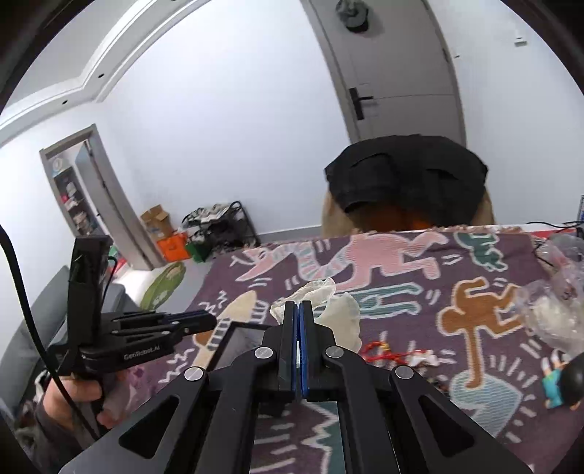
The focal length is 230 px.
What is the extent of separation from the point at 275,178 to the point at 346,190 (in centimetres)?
125.7

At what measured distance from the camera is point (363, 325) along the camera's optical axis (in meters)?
0.313

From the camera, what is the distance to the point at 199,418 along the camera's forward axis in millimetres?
51

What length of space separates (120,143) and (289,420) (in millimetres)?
2870

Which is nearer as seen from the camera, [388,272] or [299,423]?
[299,423]

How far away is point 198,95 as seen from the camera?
54.12 inches

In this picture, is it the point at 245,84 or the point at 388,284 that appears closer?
the point at 388,284

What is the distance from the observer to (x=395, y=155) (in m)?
0.538

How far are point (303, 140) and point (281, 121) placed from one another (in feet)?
0.684

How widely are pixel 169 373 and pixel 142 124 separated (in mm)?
2337

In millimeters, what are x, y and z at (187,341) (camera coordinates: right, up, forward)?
(-213, -179, 381)

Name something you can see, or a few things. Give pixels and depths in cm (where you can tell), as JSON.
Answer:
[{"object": "crumpled translucent white plastic bag", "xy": [339, 314], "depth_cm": 14.1}, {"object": "box", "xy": [241, 343], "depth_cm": 32.5}, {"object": "blue-clad figurine", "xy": [562, 383]}]

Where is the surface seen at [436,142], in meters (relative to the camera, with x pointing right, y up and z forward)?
(0.401, 0.309, 0.495)

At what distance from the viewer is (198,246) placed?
6.916ft

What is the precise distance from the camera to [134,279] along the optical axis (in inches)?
98.95

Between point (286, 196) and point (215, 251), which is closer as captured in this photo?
point (286, 196)

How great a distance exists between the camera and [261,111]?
1.406 m

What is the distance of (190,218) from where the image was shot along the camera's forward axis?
1.909 m
